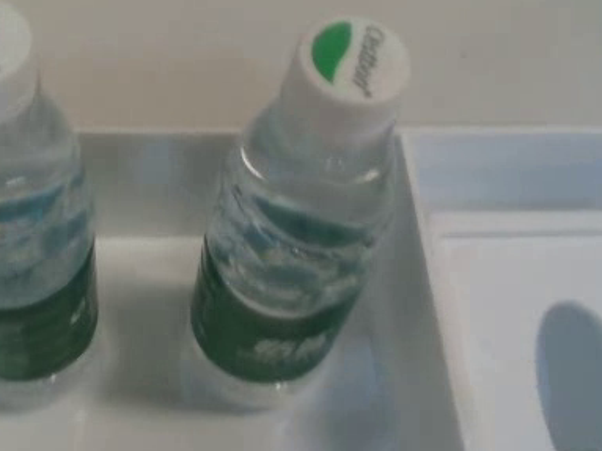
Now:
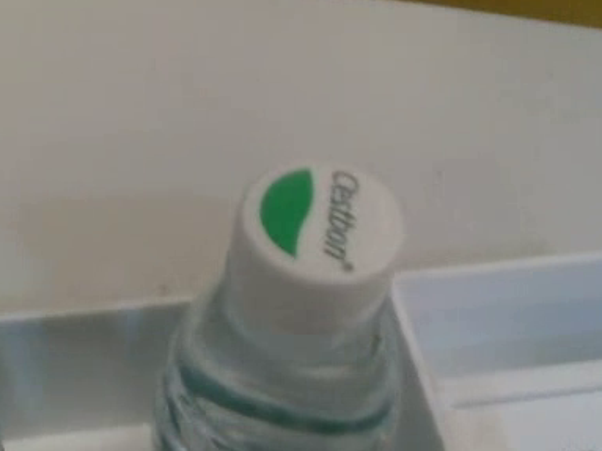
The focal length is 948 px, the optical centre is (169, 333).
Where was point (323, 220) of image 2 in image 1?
[354, 59]
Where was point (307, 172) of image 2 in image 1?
[348, 23]
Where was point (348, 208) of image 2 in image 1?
[373, 53]
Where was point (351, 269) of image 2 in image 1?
[370, 95]
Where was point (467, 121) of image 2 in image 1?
[497, 10]
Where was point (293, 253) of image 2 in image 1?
[330, 80]
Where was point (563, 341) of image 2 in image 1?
[542, 203]
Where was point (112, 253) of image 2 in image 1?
[174, 95]
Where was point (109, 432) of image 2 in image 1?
[160, 241]
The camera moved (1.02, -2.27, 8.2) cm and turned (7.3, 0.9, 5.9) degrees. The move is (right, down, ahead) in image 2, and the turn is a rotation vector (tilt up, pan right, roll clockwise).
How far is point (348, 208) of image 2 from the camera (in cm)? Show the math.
Match in image 1: (373, 53)
Lens distortion: small
Without the rotation = (373, 53) rotated by (-7.3, -0.9, -5.9) degrees = (329, 163)
Shift in y = 163 - 208 = -45 px
Pixels from centre = 163 - 333 = -170 px
Depth = (focal length · move down - pixels from centre · move ahead) / shift = (948 · (-2.27) - (-170) · 8.2) / (-45) = (-2151.96 - (-1394)) / (-45) = -757.96 / (-45) = 16.8 cm
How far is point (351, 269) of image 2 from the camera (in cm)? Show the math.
Match in image 1: (370, 95)
Lens distortion: small
Without the rotation = (370, 95) rotated by (-7.3, -0.9, -5.9) degrees = (331, 202)
Shift in y = 202 - 269 = -67 px
Pixels from centre = 202 - 333 = -131 px
Depth = (focal length · move down - pixels from centre · move ahead) / shift = (948 · (-2.27) - (-131) · 8.2) / (-67) = (-2151.96 - (-1074.2)) / (-67) = -1077.76 / (-67) = 16.1 cm
